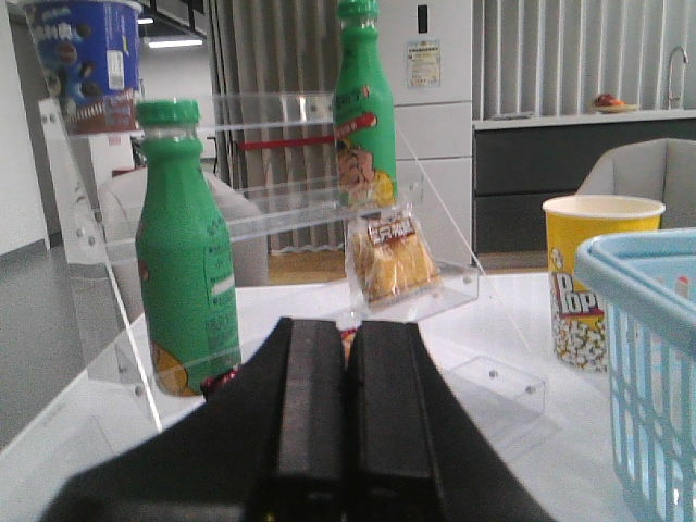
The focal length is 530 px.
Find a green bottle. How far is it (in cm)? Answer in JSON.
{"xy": [182, 238], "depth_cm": 36.5}
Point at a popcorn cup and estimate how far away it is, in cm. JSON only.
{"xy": [576, 218], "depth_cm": 56.0}
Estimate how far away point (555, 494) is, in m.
0.416
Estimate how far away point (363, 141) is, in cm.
54.5
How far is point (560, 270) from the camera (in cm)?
59.1
